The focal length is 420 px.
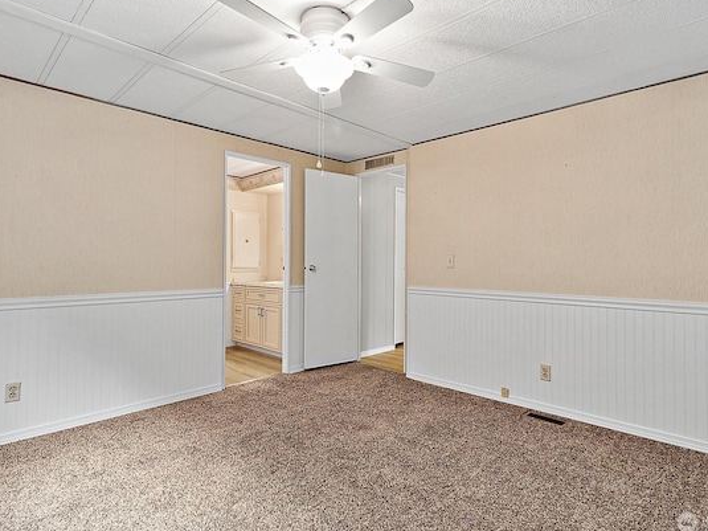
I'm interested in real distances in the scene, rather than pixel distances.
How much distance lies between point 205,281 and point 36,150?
1.50m

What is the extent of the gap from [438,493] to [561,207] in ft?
7.29

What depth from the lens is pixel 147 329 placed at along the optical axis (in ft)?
10.7

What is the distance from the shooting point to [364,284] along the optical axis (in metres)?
5.02

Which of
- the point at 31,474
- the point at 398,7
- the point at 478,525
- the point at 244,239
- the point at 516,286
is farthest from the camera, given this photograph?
the point at 244,239

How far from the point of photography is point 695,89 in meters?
2.60

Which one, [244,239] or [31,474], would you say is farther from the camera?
[244,239]

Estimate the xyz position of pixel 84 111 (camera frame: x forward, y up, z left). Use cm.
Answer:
(294, 108, 189)

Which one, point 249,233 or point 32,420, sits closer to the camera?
point 32,420

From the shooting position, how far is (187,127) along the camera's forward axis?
11.4 ft

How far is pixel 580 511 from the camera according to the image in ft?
6.37

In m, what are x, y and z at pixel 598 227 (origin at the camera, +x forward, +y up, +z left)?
(2.99, 0.27, -1.74)

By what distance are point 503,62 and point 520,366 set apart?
2.24m

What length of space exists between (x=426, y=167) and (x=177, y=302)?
8.38 feet

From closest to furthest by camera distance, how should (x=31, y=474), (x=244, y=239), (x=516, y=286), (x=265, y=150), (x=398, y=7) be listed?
(x=398, y=7)
(x=31, y=474)
(x=516, y=286)
(x=265, y=150)
(x=244, y=239)

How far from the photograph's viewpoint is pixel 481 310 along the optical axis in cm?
363

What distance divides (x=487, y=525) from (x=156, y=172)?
3.20 m

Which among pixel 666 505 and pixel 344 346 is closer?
pixel 666 505

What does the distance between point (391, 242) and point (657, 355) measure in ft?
10.4

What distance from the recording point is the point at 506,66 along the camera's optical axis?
97.3 inches

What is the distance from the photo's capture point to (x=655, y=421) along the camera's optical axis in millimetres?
2743

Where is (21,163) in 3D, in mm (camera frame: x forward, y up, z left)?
(2706, 659, 2146)

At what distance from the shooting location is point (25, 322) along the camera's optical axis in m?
2.71
